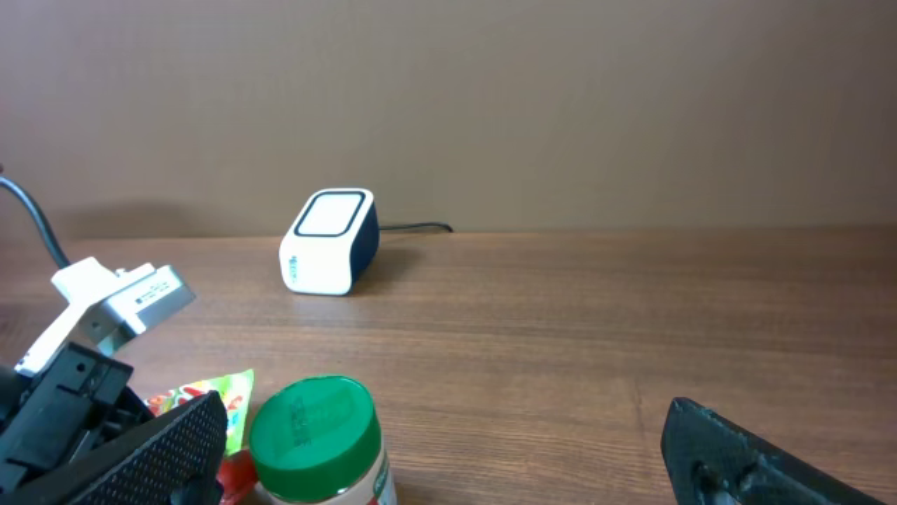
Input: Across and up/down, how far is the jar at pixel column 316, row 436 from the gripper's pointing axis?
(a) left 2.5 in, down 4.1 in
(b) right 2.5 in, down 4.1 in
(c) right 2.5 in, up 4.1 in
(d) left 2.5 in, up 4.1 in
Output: a
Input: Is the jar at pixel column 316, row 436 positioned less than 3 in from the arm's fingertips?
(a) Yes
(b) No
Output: b
